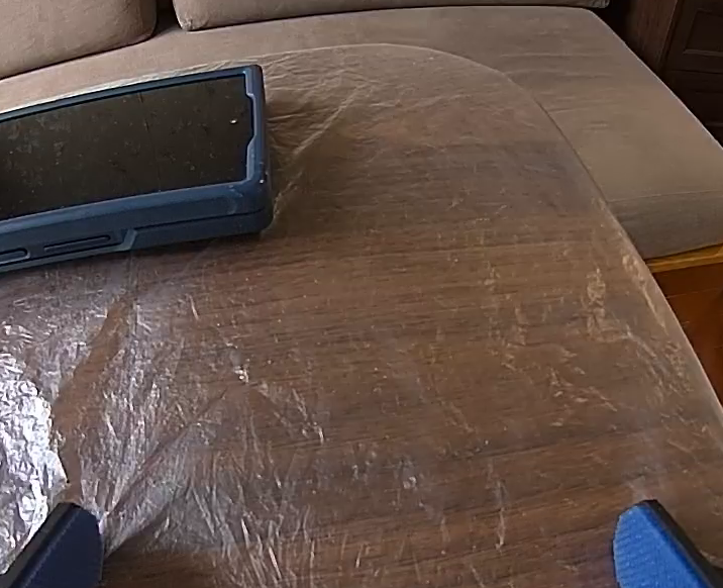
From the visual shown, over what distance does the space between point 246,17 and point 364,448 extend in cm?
117.5

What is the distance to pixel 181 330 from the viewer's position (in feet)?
0.446

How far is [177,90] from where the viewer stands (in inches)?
6.92

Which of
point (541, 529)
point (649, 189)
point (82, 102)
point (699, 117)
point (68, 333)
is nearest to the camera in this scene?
point (541, 529)

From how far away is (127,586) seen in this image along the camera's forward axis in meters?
0.099

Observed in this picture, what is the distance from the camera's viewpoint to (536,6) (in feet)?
3.981

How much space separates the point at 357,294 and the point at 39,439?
0.078 metres

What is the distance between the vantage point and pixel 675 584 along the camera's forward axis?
79 millimetres

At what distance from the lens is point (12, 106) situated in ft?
3.238

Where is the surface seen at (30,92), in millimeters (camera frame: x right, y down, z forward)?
(-619, -390, 1011)

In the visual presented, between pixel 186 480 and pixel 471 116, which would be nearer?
pixel 186 480

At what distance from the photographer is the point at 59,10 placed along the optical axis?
39.41 inches

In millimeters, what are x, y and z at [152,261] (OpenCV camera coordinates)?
(-52, -9, 149)

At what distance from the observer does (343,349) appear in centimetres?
13.3

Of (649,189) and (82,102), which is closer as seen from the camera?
(82,102)

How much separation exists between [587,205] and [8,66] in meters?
1.242

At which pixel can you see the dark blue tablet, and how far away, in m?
(42,188), 0.147 m

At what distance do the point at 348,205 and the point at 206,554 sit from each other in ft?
0.309
